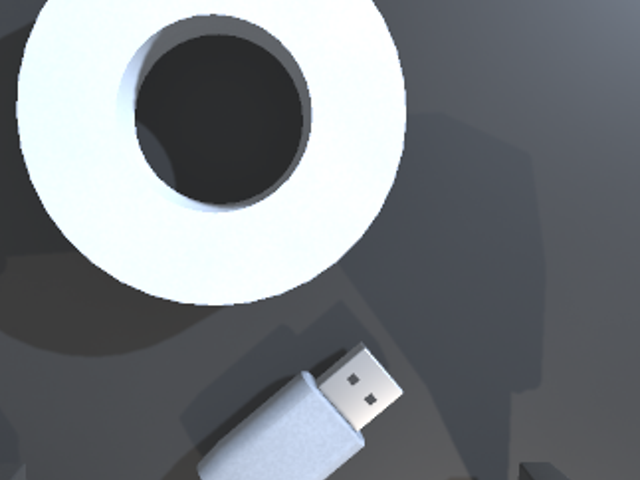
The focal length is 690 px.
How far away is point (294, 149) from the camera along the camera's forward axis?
0.133 meters

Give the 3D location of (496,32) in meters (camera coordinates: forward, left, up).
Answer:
(0.134, -0.034, 0.040)

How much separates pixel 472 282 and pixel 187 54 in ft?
0.234

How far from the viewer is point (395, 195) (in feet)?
0.447

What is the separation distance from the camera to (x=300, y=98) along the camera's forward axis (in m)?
0.131

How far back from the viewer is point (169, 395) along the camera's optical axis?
13.7 cm

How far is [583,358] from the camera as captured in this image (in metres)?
0.144

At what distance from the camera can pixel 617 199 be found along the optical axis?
141 mm

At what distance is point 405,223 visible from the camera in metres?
0.137

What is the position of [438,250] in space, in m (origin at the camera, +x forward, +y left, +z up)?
(0.139, -0.023, -0.002)

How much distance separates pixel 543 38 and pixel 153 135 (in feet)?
0.254

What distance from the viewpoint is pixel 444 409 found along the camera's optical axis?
0.143 metres
